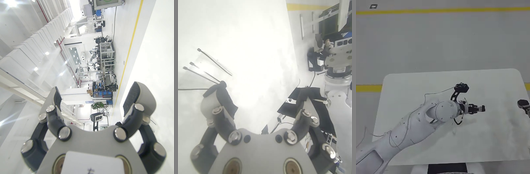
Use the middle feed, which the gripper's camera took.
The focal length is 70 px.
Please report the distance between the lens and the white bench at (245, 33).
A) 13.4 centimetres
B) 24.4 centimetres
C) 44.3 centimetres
B)

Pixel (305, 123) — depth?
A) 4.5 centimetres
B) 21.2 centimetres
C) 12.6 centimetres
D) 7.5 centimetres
D)

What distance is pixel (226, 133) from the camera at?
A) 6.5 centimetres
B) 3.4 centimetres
A)

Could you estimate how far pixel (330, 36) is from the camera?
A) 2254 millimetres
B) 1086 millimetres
A)

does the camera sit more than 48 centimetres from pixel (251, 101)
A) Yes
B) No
B)

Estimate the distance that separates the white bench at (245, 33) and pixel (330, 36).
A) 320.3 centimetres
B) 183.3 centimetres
A)

